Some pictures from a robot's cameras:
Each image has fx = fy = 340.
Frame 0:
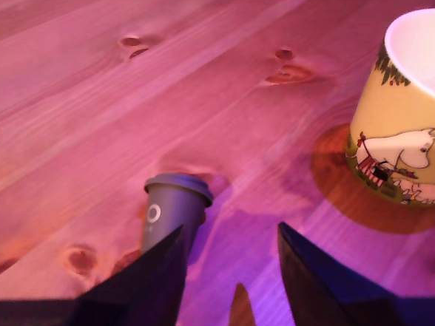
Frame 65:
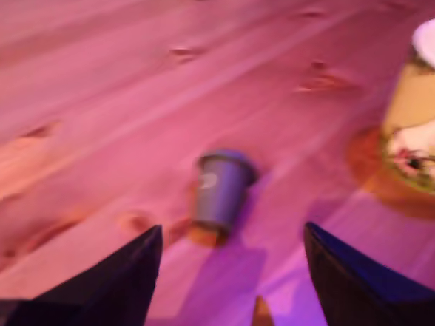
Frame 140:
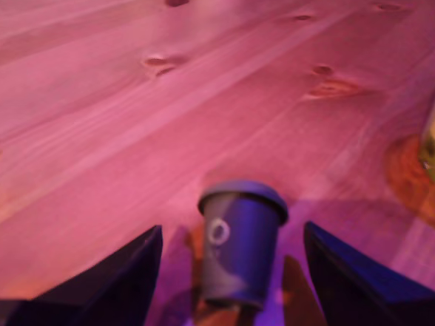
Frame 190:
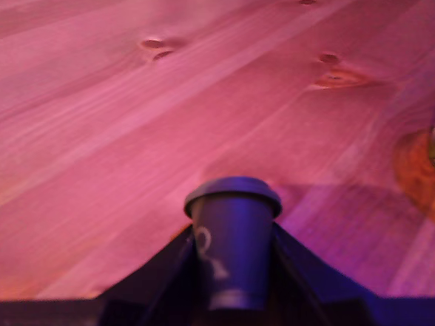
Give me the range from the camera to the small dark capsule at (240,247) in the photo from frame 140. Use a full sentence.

The picture puts the small dark capsule at (240,247) in the photo from frame 140 at a depth of 115 millimetres.

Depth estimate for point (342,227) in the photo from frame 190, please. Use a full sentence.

Point (342,227) in the photo from frame 190 lies at roughly 147 millimetres from the camera.

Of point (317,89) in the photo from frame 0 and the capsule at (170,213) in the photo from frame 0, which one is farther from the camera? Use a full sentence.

Of the pair the capsule at (170,213) in the photo from frame 0 and point (317,89) in the photo from frame 0, the one farther out is point (317,89) in the photo from frame 0.

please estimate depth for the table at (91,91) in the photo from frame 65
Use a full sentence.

From where the picture was taken, the table at (91,91) in the photo from frame 65 is about 274 millimetres away.

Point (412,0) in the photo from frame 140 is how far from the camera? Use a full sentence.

Measured from the camera, point (412,0) in the photo from frame 140 is 389 millimetres away.

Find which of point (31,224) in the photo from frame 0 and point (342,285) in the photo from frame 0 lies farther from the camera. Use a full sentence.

Of point (31,224) in the photo from frame 0 and point (342,285) in the photo from frame 0, the more remote from the camera is point (31,224) in the photo from frame 0.

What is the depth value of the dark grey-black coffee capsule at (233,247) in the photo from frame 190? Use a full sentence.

The z-distance from the camera to the dark grey-black coffee capsule at (233,247) in the photo from frame 190 is 102 millimetres.

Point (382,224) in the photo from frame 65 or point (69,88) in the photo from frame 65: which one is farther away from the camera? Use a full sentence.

Between point (382,224) in the photo from frame 65 and point (69,88) in the photo from frame 65, the object deeper in the scene is point (69,88) in the photo from frame 65.

